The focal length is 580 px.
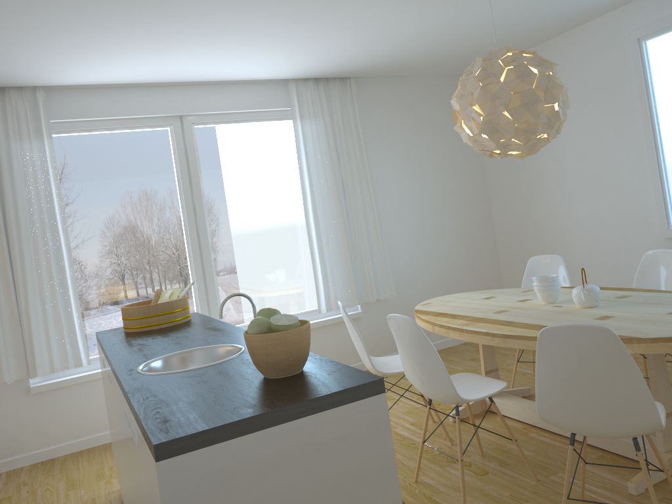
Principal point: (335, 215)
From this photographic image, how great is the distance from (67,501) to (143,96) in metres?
2.92

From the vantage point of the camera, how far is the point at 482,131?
314 cm

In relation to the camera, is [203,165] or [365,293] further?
[365,293]

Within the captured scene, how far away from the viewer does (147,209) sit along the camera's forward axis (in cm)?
472

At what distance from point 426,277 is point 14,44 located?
13.0 ft

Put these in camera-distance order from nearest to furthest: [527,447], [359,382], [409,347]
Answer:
1. [359,382]
2. [409,347]
3. [527,447]

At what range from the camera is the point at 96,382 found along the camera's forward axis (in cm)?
437

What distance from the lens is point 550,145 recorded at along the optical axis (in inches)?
208

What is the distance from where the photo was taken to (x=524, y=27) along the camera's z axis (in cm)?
466

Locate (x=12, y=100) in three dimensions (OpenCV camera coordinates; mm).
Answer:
(-2349, -838, 4220)

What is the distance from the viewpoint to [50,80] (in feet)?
13.7

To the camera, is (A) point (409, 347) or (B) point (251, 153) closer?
(A) point (409, 347)

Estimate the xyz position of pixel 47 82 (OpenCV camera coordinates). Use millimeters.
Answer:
(-2095, -966, 4219)

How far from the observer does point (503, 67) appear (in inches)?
121

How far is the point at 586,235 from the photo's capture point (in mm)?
5067

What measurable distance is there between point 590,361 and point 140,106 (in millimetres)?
3855

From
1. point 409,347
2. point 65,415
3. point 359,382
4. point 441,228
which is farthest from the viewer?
point 441,228

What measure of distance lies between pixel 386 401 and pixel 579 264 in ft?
13.6

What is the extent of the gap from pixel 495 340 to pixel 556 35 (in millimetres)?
3258

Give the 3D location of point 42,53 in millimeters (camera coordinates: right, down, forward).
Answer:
(-1837, -1012, 3633)

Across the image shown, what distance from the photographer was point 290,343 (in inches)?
66.5

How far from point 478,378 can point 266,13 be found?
2.43m

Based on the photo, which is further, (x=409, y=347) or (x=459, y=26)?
(x=459, y=26)
